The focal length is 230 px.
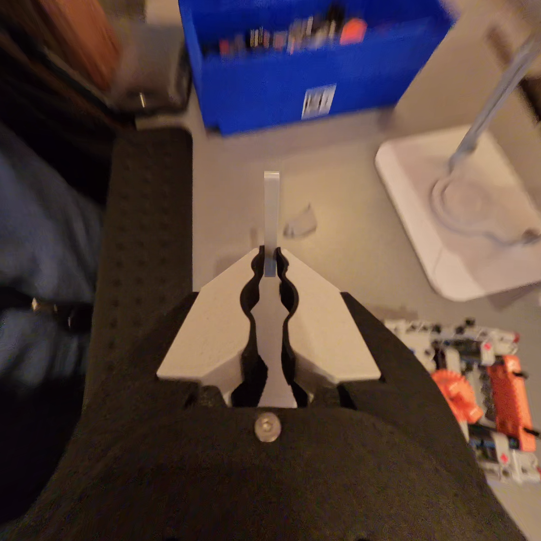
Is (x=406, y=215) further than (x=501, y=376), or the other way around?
(x=406, y=215)

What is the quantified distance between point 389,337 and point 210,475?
0.062 meters

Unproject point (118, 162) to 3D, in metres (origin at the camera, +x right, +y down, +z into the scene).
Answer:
(-0.191, -0.135, 0.285)

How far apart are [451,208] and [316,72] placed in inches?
8.94

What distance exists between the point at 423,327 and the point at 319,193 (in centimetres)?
20.3

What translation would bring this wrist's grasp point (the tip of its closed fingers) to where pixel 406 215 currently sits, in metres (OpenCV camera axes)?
(0.170, -0.054, 0.132)

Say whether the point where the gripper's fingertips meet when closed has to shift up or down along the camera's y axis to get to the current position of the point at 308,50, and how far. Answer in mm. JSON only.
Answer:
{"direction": "up", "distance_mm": 209}

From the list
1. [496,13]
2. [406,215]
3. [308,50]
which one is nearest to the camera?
[308,50]

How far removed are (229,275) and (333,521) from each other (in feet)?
0.270

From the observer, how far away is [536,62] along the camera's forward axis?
36.8 centimetres

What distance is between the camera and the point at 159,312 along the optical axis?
23.3cm

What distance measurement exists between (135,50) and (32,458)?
516 millimetres

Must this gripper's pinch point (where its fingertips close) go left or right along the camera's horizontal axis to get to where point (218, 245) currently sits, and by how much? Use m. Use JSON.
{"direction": "left", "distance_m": 0.063}

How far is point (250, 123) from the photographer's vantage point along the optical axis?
306mm

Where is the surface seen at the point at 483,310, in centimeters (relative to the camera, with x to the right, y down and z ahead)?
(24.0, 4.5, 25.5)

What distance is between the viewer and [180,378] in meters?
0.063

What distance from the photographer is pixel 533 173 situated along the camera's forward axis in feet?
1.004

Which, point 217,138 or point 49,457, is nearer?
point 49,457

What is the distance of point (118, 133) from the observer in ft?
0.979

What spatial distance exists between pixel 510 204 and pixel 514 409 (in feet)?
0.883

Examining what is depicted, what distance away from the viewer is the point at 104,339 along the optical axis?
226mm

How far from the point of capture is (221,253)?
0.897 feet

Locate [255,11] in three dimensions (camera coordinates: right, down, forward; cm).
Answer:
(-2.2, -39.1, 34.3)

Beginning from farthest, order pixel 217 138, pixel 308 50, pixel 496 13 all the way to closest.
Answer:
pixel 496 13, pixel 217 138, pixel 308 50

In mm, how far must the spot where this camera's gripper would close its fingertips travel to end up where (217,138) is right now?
253

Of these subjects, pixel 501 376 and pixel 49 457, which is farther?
pixel 49 457

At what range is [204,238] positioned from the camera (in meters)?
0.279
